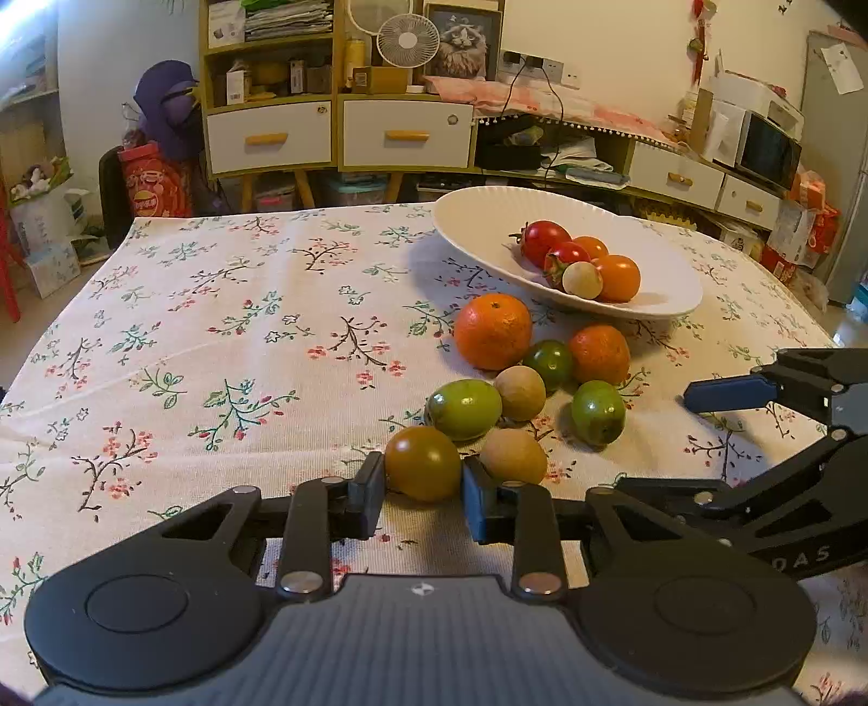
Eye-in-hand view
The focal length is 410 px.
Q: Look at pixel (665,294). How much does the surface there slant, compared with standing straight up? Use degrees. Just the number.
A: 62
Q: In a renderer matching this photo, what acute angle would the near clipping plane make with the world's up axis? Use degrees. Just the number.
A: 41
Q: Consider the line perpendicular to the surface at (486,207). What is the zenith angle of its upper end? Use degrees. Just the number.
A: 30
